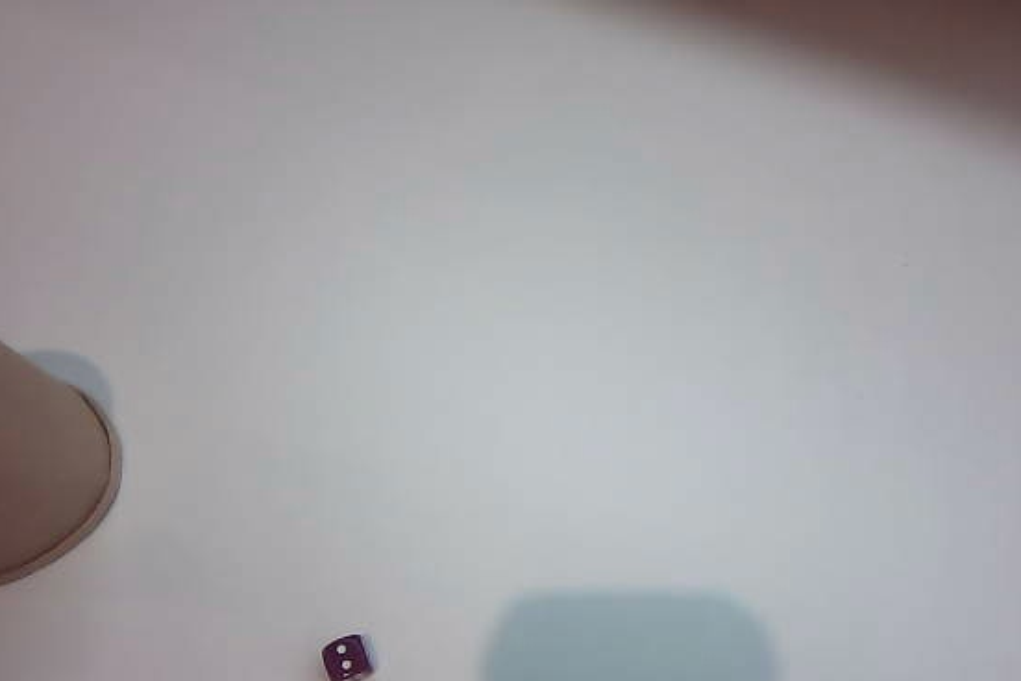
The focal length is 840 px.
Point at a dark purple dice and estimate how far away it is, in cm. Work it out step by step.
Position in the image: (350, 661)
Endpoints: (324, 666), (372, 654)
Size in the image = sqrt((372 - 324)**2 + (666 - 654)**2) = 49 px
Physical size ~ 1.5 cm
Depth = focal length * physical size / size in the image = 840 * 1.5 / 49 = 25.7 cm
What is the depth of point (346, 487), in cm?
28.7
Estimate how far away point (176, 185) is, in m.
0.334
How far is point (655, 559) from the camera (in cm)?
28.1
